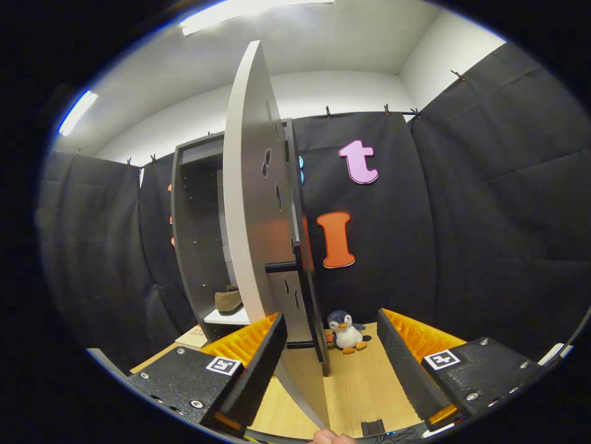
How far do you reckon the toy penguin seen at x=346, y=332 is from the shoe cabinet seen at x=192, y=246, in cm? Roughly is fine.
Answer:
65
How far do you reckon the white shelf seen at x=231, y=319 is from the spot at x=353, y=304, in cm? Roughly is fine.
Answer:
63
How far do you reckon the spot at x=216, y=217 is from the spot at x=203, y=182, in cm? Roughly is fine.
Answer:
17
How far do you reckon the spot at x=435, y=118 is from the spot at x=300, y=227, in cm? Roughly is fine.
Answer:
96
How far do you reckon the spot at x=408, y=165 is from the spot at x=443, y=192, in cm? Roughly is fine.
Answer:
24
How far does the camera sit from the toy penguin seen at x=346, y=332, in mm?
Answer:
643
